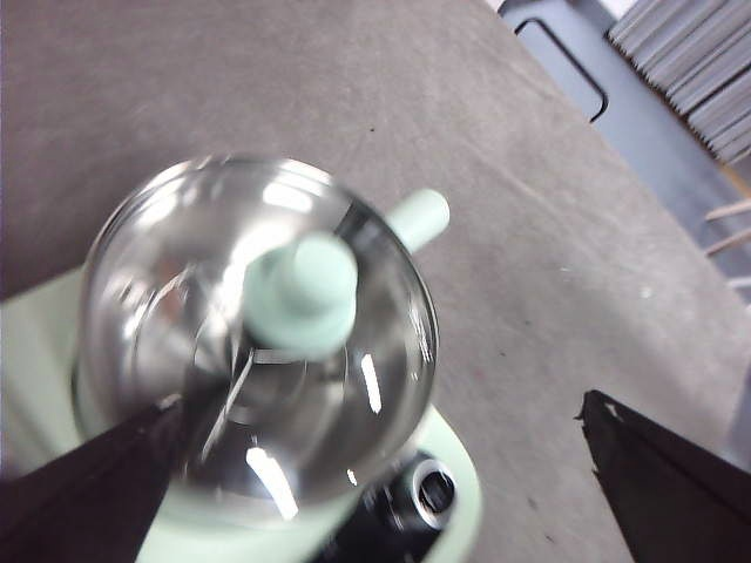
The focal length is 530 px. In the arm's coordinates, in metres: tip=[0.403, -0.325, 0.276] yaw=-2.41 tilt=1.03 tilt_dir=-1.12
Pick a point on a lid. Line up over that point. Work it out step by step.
Lid: pixel (252, 340)
Spot straight below the gripper: (274, 502)
Error right in the picture ~ -0.020 m
Error up in the picture ~ 0.054 m
Picture right, in the arm's axes = (cos(yaw), sin(yaw)) = (cos(-2.41), sin(-2.41)) = (-0.744, -0.668)
Picture up, in the arm's axes = (-sin(yaw), cos(yaw)) = (0.668, -0.744)
Move = error right * picture right + error up * picture up = -0.020 * (-0.744, -0.668) + 0.054 * (0.668, -0.744) = (0.051, -0.027) m
Target = tip + move = (0.403, -0.325) + (0.051, -0.027) = (0.454, -0.352) m
Length of the move = sqrt(0.051**2 + (-0.027)**2) = 0.058 m
Lined up already (within 0.02 m)? 0.058 >= 0.02, so no
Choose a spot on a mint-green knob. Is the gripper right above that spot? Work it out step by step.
Mint-green knob: pixel (302, 294)
Spot straight below the gripper: (274, 502)
Error right in the picture ~ -0.009 m (measured in the arm's xy plane; from this camera angle, the point appears right of the landing spot)
Error up in the picture ~ 0.063 m
Picture right, in the arm's axes = (cos(yaw), sin(yaw)) = (cos(-2.41), sin(-2.41)) = (-0.744, -0.668)
Picture up, in the arm's axes = (-sin(yaw), cos(yaw)) = (0.668, -0.744)
Move = error right * picture right + error up * picture up = -0.009 * (-0.744, -0.668) + 0.063 * (0.668, -0.744) = (0.049, -0.041) m
Target = tip + move = (0.403, -0.325) + (0.049, -0.041) = (0.452, -0.366) m
Length of the move = sqrt(0.049**2 + (-0.041)**2) = 0.064 m
Lined up (within 0.02 m)? 0.064 >= 0.02, so no
